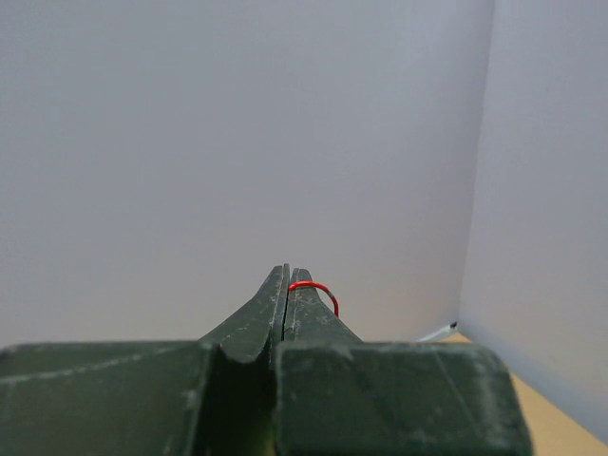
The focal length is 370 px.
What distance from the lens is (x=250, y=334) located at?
81 millimetres

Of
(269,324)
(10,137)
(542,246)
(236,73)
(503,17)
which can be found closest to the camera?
(269,324)

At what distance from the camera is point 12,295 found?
0.512 meters

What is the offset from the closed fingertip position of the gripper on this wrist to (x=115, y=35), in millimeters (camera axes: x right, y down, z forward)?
(-229, -258, 301)

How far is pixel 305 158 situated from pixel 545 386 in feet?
2.431

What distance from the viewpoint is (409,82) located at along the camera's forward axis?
2.187 feet

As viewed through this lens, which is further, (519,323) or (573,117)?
(519,323)

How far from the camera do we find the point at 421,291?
3.014 ft

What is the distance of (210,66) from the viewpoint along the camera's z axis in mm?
513

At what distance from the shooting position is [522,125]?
2.358 ft

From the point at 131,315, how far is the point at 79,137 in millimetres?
290

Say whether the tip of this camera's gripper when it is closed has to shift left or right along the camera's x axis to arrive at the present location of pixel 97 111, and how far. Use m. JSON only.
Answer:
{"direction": "left", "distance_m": 0.263}

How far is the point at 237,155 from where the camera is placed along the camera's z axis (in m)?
0.580

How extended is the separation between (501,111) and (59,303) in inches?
34.01

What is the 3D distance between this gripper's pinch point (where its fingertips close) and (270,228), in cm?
51.3

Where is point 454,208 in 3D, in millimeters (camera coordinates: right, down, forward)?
(341, -57, 854)

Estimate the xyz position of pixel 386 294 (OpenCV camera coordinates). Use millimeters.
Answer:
(184, 141, 863)

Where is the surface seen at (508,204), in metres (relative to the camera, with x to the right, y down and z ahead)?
(0.434, -0.062, 0.794)

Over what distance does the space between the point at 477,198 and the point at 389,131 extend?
320 millimetres

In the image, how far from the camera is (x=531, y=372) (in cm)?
85.2

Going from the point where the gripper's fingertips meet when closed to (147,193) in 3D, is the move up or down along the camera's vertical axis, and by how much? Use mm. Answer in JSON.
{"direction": "up", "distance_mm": 75}

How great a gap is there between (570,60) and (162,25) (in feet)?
2.105

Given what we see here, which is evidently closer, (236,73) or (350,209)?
(236,73)

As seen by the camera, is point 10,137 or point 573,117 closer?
point 10,137

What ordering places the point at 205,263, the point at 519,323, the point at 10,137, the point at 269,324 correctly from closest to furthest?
the point at 269,324, the point at 10,137, the point at 205,263, the point at 519,323

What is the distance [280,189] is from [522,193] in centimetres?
50.1

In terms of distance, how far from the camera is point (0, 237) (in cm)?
47.8
